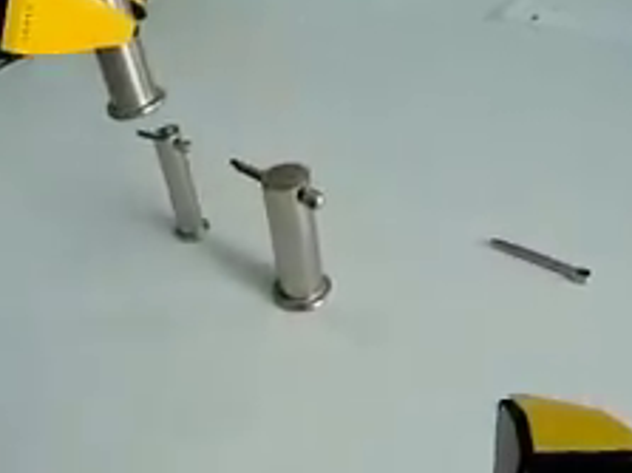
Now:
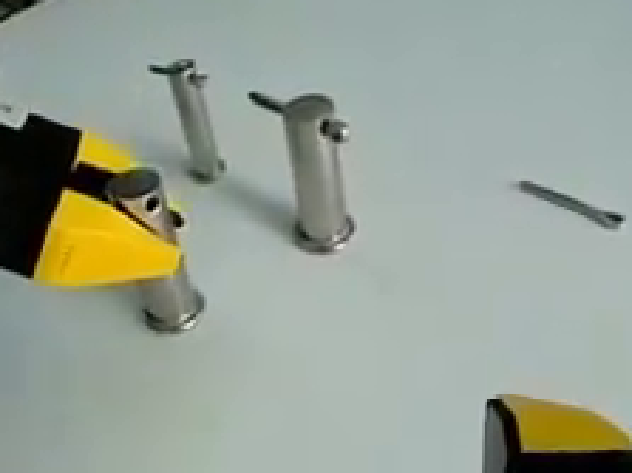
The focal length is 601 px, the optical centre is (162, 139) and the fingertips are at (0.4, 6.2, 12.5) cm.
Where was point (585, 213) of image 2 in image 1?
[554, 269]
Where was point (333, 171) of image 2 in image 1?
[309, 234]
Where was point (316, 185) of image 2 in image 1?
[293, 247]
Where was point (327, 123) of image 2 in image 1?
[303, 191]
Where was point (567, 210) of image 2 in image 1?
[536, 266]
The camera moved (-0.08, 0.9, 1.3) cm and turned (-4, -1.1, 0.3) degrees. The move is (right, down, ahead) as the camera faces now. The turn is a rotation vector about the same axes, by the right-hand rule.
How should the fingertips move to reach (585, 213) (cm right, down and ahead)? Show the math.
Same point in image 1: (554, 269)
Lens distortion: too large to triangulate
Depth ≈ 21.1 cm
Right of the camera ≈ 18.2 cm
Down from the camera ≈ 3.2 cm
From the fingertips = (right, down, depth) - fingertips = (18.2, 3.2, 21.1) - (0.4, 6.2, 12.5) = (17.8, -3.0, 8.6) cm
Between the fingers? no
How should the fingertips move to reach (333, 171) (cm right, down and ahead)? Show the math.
Same point in image 1: (309, 234)
Lens distortion: too large to triangulate
Depth ≈ 22.6 cm
Right of the camera ≈ 6.6 cm
Down from the camera ≈ 1.2 cm
From the fingertips = (right, down, depth) - fingertips = (6.6, 1.2, 22.6) - (0.4, 6.2, 12.5) = (6.2, -5.0, 10.1) cm
Between the fingers? no
